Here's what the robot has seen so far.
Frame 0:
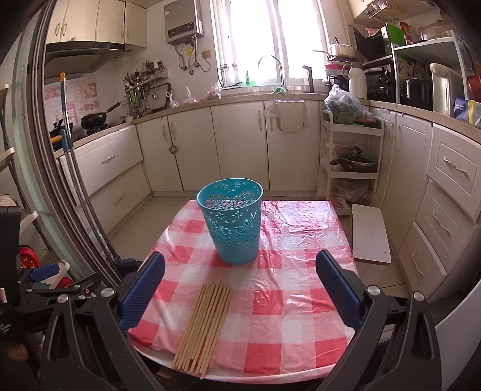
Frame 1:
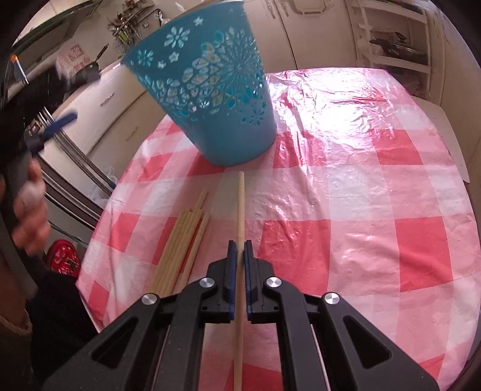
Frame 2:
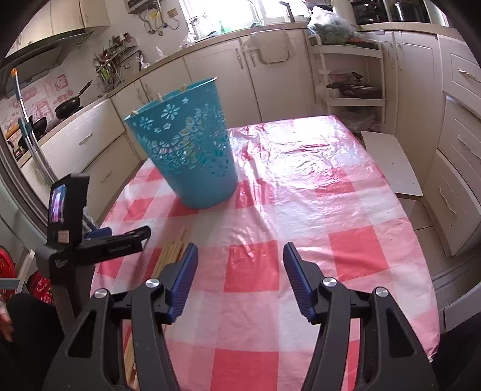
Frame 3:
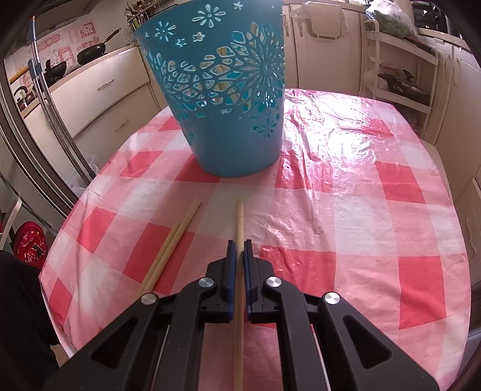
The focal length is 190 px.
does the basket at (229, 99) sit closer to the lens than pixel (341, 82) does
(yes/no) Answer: Yes
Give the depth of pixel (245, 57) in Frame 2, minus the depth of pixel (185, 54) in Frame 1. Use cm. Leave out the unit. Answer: 74
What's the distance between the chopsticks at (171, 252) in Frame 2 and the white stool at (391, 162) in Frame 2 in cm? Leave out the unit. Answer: 64
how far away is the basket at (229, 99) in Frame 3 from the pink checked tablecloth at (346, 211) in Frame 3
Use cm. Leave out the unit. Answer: 12
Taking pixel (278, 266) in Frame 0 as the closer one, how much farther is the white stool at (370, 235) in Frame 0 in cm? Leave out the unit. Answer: 23
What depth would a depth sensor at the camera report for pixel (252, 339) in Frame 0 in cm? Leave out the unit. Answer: 24
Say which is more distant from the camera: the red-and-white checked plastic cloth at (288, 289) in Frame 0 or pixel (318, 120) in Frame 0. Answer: pixel (318, 120) in Frame 0
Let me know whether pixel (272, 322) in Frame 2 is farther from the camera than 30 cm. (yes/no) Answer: No
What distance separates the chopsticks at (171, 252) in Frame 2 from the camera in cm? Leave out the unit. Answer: 21
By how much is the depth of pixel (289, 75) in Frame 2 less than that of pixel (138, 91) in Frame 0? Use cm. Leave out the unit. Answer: 62
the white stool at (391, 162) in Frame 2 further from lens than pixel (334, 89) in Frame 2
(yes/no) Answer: No
